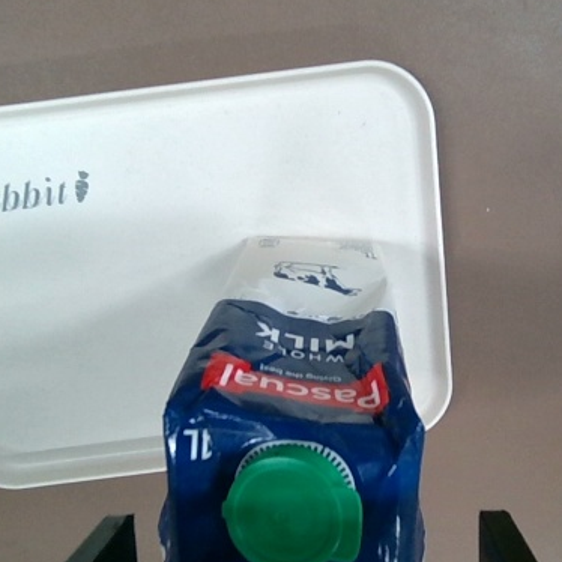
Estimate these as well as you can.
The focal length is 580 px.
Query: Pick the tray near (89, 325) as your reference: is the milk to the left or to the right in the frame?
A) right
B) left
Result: A)
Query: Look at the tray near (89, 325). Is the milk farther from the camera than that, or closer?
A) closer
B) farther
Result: A)
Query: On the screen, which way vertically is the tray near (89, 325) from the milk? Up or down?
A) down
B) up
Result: B)
